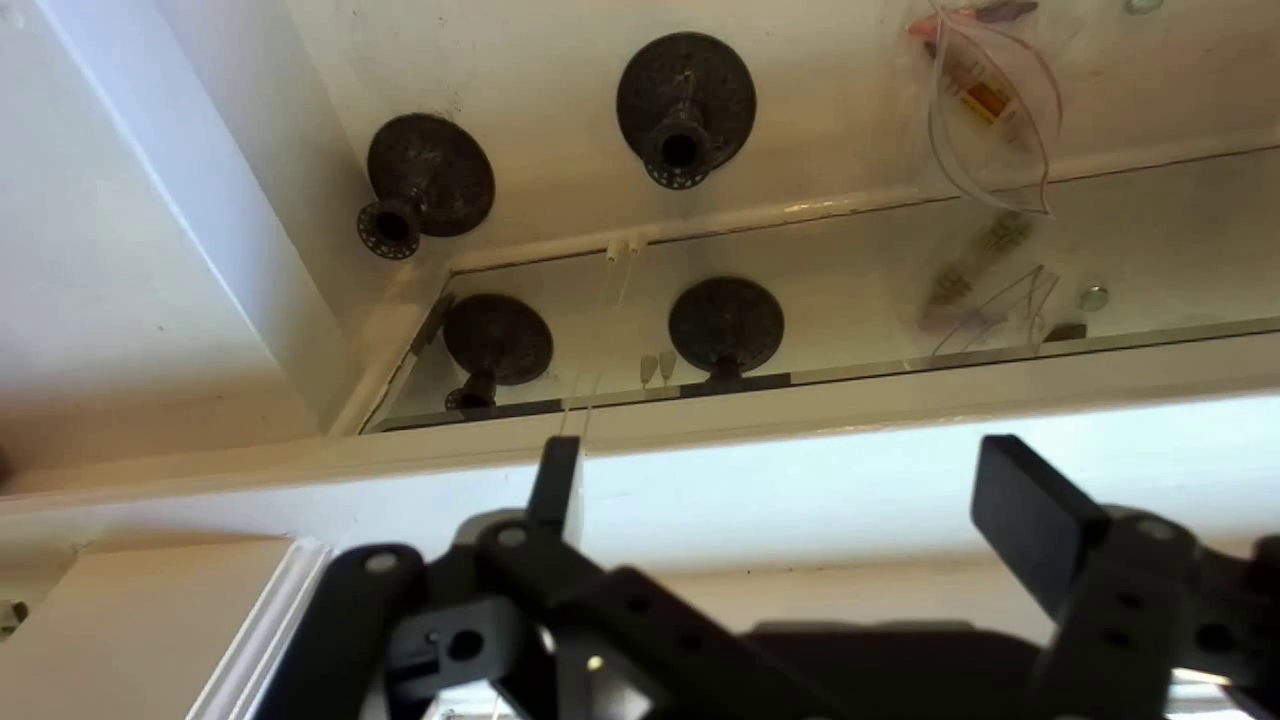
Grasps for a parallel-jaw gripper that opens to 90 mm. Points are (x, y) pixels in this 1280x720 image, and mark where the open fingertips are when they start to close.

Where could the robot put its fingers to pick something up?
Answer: [[632, 133], [730, 147]]

